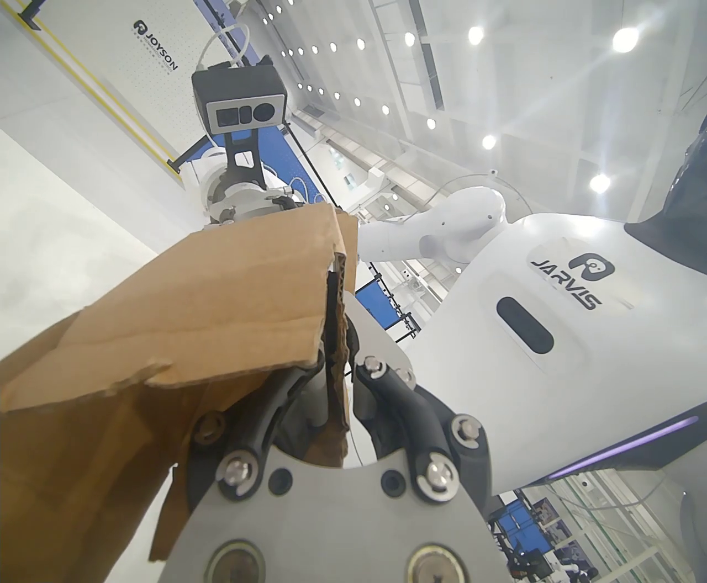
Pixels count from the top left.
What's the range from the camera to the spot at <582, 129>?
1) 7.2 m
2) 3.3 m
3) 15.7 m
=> 2)
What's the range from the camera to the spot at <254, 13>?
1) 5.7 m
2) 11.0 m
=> 1)
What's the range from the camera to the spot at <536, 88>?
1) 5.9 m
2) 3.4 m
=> 2)
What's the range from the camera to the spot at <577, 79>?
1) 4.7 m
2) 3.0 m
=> 2)
